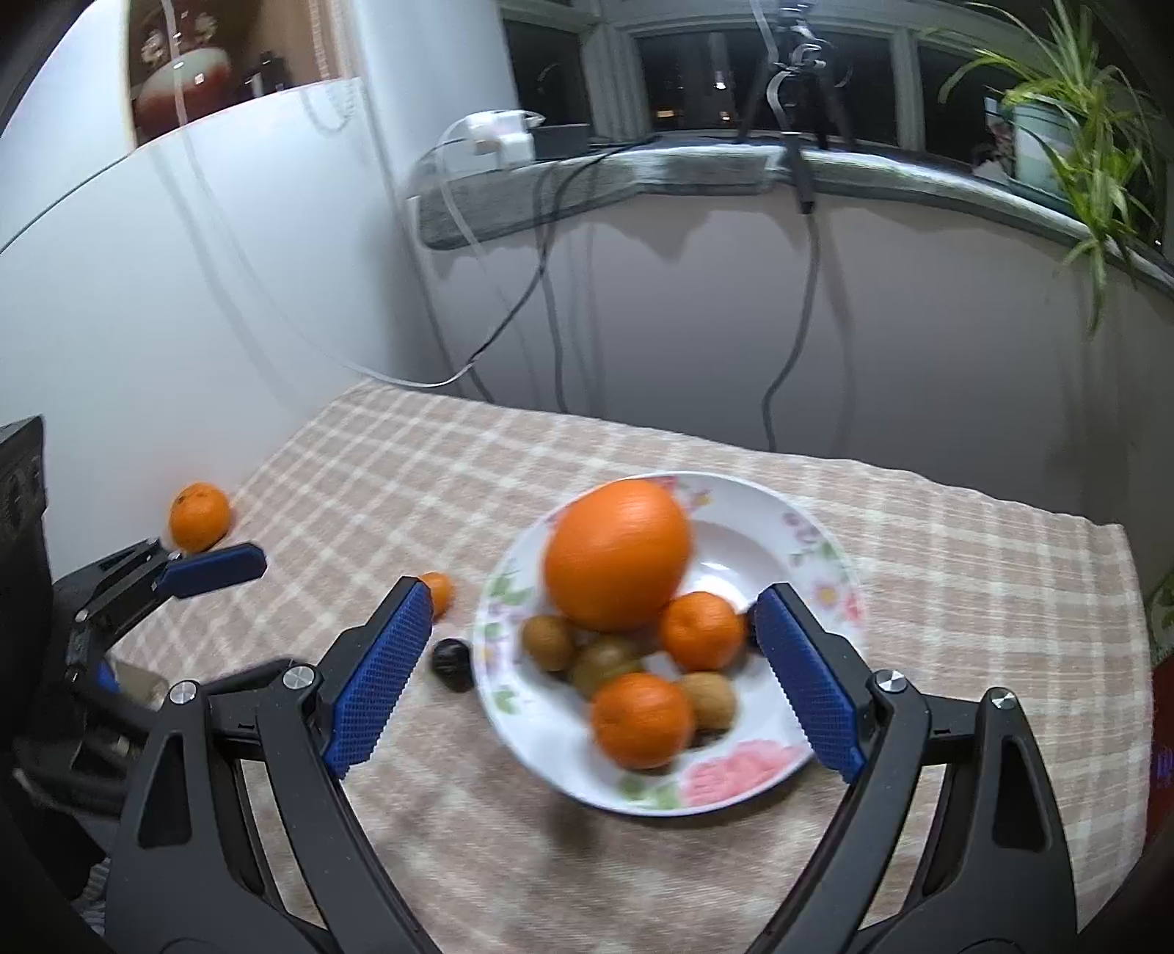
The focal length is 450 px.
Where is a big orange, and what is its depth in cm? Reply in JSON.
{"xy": [618, 553], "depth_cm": 18.3}
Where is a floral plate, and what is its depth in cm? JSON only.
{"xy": [742, 778], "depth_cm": 13.1}
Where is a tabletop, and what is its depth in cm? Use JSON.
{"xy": [954, 557], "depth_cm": 20.6}
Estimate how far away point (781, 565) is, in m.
0.21
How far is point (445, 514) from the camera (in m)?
0.31
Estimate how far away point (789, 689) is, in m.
0.09
